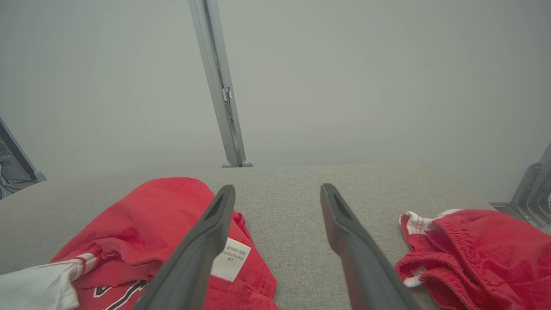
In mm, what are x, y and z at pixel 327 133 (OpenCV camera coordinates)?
(172, -129, 695)

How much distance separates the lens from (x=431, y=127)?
2.080 ft

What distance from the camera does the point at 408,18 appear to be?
0.51 m

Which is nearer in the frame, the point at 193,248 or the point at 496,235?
the point at 193,248

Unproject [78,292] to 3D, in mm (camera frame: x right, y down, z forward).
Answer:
(-210, 129, 217)

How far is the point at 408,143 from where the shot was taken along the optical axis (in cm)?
67.1

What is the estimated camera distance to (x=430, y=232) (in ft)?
0.76

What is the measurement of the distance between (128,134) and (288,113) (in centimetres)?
60.9

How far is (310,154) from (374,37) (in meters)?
0.38

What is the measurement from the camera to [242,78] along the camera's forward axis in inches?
25.50

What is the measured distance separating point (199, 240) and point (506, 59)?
2.749ft

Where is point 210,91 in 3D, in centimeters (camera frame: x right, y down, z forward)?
(-20.5, -25.9, 67.5)

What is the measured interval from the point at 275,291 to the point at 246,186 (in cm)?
21.4

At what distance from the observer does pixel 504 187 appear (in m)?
0.69

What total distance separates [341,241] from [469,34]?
29.05 inches

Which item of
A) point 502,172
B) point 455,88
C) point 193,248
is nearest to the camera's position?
point 193,248

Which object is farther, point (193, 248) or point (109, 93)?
point (109, 93)

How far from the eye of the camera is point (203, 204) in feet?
0.86

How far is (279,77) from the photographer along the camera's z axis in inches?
24.89

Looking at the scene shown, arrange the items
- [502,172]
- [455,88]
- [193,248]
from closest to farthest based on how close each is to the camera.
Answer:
[193,248] < [455,88] < [502,172]

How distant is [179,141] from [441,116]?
864 mm

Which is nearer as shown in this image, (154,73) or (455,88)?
(455,88)

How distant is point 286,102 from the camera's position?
0.67 metres
